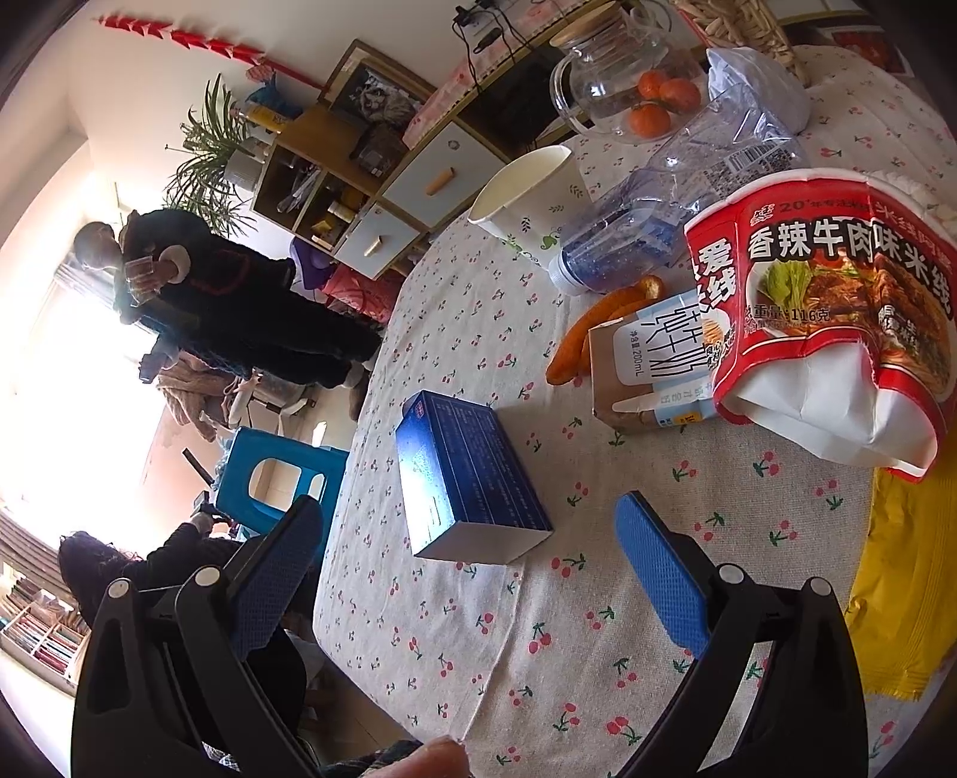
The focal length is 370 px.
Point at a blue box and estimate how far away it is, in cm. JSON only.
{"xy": [473, 506], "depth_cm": 17.1}
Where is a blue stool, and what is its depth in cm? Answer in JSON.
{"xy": [254, 447], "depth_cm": 95.7}
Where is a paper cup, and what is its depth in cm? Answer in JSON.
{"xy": [526, 206], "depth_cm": 20.8}
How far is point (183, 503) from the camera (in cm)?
214.6
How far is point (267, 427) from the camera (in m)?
2.417
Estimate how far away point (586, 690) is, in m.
0.123
